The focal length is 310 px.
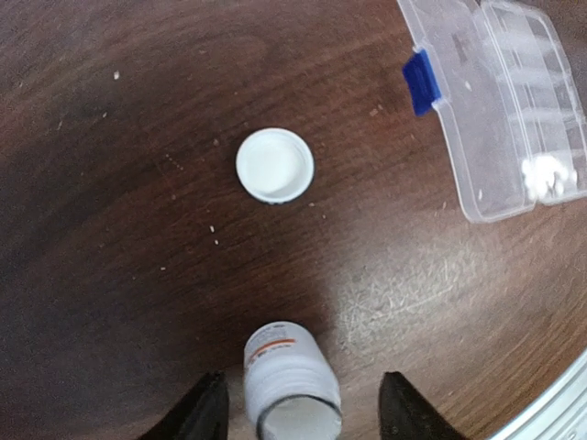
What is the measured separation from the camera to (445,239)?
140 millimetres

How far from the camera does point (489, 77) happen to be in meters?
0.142

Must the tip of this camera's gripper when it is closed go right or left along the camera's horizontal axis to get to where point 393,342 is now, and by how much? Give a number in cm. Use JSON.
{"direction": "right", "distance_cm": 4.3}

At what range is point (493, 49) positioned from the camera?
0.133 meters

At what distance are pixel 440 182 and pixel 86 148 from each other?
0.173 meters

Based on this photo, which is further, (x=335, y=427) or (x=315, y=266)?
(x=315, y=266)

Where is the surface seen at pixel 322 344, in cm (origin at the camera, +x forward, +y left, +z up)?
(13.3, -0.9, -5.2)

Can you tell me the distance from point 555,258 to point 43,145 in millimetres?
303

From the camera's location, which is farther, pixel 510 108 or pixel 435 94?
pixel 510 108

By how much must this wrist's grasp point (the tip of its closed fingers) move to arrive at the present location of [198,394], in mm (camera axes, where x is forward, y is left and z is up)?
(-17, 30, 6)

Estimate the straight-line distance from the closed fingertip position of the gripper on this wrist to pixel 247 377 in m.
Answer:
0.020

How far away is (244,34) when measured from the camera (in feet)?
0.422

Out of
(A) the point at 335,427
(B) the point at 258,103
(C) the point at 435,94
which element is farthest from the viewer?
(B) the point at 258,103

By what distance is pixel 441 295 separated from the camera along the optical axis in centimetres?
14.0

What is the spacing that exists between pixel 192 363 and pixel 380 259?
9.9cm

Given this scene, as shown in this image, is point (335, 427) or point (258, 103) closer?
point (335, 427)

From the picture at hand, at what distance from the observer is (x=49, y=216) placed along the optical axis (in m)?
0.119

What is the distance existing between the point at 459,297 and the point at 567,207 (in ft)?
0.348

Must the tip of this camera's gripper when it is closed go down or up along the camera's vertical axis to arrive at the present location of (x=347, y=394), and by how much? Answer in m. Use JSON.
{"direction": "down", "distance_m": 0.028}

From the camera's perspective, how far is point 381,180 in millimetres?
136

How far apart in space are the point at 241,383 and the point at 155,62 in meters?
0.159

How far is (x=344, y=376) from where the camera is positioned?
0.135 meters

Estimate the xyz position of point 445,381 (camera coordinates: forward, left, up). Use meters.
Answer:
(0.141, -0.077, -0.082)

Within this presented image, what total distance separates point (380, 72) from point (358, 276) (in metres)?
0.099

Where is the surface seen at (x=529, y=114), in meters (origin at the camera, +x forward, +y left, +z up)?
(0.129, -0.124, 0.063)

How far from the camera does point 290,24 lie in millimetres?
131

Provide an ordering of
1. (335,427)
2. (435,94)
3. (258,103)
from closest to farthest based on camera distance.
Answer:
(335,427) → (435,94) → (258,103)
